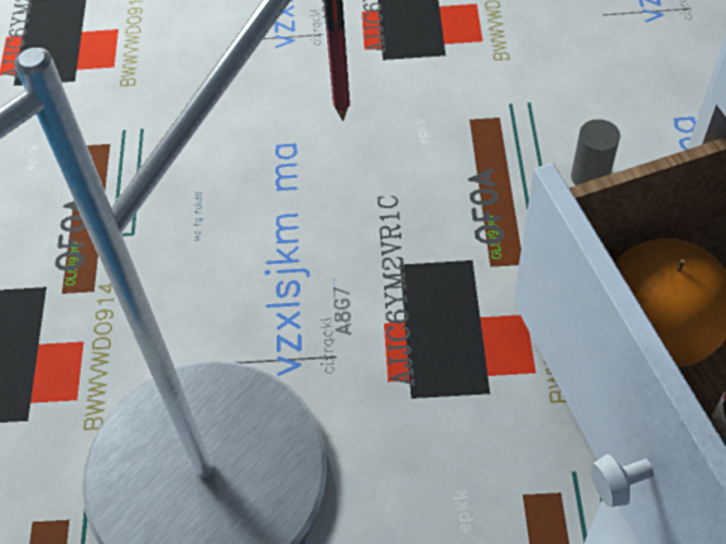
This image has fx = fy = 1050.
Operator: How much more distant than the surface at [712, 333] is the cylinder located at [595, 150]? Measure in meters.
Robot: around 0.109 m
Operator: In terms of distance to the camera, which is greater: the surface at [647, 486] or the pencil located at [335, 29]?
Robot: the surface at [647, 486]
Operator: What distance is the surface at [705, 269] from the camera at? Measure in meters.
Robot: around 0.636 m
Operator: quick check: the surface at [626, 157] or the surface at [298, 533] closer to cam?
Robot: the surface at [298, 533]
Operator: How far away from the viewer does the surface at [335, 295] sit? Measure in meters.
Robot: around 0.741 m
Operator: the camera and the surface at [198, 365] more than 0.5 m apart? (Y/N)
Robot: Y
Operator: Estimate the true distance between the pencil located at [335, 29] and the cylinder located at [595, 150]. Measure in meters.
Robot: around 0.305 m
